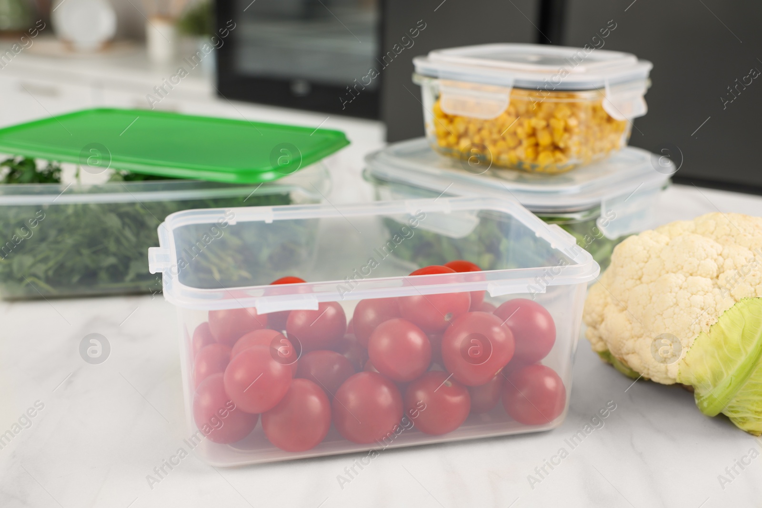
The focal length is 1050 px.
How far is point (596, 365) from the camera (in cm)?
56.6
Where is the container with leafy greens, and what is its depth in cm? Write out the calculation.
Position in the image: (545, 195)
Endpoints: (375, 194), (655, 203)
Apparent size = √((655 - 375)² + (203 - 194)²) = 280 px
True size ≈ 16.9 cm
Distance = focal length · true size / apparent size = 1050 · 16.9 / 280 = 63.4 cm
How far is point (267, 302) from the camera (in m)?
0.464
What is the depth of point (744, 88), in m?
0.751
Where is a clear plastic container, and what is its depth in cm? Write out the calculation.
Position in the image: (341, 292)
Endpoints: (179, 334), (581, 310)
Apparent size = √((581 - 179)² + (334 - 310)²) = 403 px
True size ≈ 18.6 cm
Distance = focal length · true size / apparent size = 1050 · 18.6 / 403 = 48.5 cm
